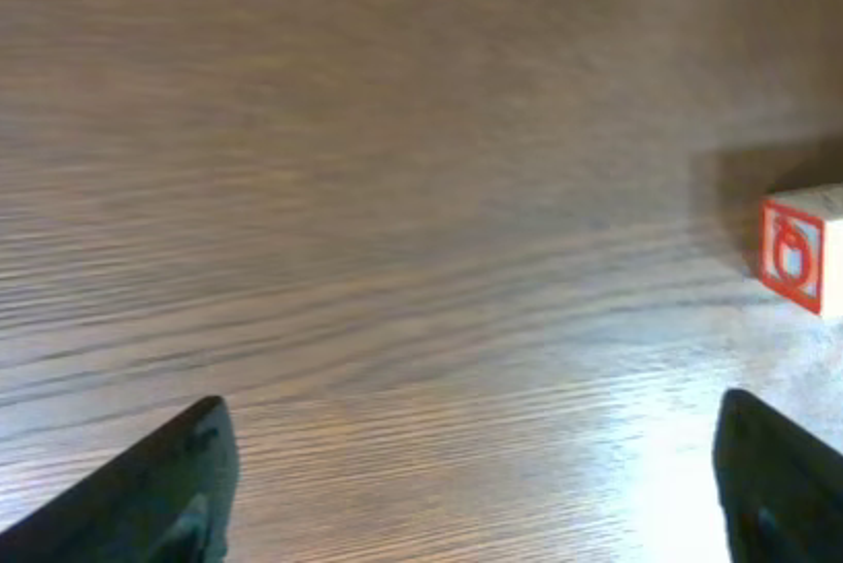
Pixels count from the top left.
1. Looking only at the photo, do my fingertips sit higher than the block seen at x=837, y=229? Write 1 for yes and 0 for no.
0.
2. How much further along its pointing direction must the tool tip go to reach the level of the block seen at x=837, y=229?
Roughly 0.093 meters.
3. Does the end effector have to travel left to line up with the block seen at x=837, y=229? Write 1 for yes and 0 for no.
0
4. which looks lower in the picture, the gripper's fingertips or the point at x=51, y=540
The point at x=51, y=540.
